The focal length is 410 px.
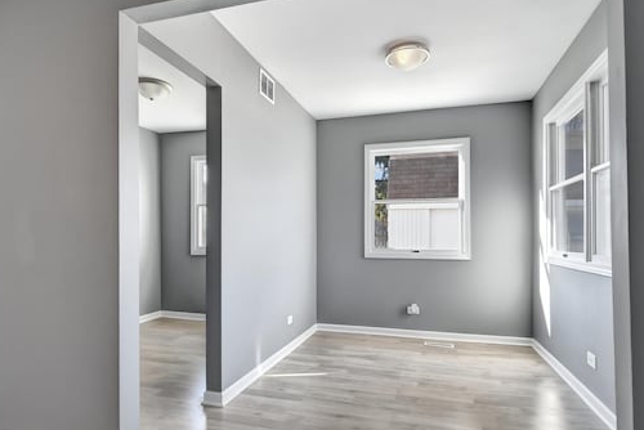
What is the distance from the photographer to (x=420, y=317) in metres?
4.91

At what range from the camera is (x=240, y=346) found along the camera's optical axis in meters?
3.18

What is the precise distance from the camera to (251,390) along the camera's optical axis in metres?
3.16

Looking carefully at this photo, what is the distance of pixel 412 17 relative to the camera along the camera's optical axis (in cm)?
291

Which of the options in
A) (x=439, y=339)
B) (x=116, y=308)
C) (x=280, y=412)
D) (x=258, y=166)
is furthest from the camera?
(x=439, y=339)

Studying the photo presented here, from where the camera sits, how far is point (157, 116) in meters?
5.26

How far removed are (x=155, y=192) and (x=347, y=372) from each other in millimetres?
4034

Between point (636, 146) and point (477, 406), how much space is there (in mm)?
2276

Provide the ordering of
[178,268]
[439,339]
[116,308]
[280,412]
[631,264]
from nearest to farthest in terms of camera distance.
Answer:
[631,264] < [116,308] < [280,412] < [439,339] < [178,268]

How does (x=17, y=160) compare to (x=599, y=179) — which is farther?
(x=599, y=179)

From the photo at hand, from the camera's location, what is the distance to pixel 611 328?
8.78 ft

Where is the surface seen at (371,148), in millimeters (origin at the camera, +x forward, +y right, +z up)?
(5143, 611, 819)

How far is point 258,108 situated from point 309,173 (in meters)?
1.54

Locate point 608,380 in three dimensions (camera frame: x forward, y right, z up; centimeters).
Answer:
(269, 187, -108)

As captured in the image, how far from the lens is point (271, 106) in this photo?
3.90 meters

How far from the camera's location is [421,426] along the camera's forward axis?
257 centimetres

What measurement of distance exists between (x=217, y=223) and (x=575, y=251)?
299cm

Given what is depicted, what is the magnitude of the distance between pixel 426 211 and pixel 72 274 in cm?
393

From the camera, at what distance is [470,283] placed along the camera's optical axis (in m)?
4.79

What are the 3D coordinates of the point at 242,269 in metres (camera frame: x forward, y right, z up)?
(3.24, -0.63, -0.44)

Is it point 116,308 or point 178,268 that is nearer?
point 116,308

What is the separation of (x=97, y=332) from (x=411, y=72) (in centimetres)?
329

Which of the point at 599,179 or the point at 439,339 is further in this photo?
the point at 439,339
